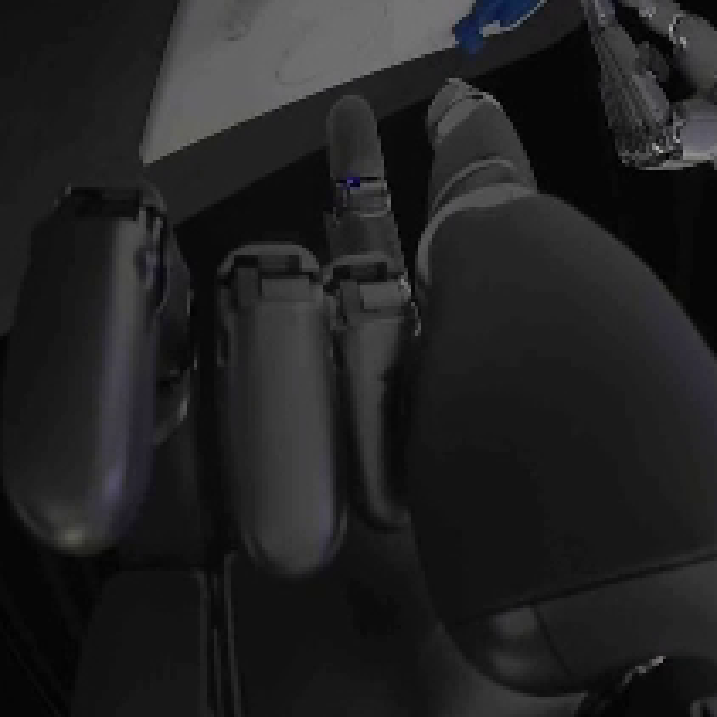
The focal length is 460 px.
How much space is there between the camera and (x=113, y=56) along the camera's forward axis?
14.0 cm

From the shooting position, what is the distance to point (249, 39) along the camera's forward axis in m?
0.171

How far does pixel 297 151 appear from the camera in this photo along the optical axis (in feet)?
1.332

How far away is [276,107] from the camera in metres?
0.259

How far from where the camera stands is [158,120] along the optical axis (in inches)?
7.41

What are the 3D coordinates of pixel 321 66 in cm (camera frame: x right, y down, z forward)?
(-2.6, -13.3, 24.2)

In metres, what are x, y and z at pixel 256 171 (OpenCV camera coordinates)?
(-0.093, -0.127, 0.386)

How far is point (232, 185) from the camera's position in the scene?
0.375m

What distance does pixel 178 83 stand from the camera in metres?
0.171

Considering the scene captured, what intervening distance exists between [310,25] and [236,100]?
2.08 inches

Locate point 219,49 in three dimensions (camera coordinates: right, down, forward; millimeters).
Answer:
(-61, -96, 166)

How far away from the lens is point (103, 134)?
180 mm

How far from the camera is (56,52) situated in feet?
0.392
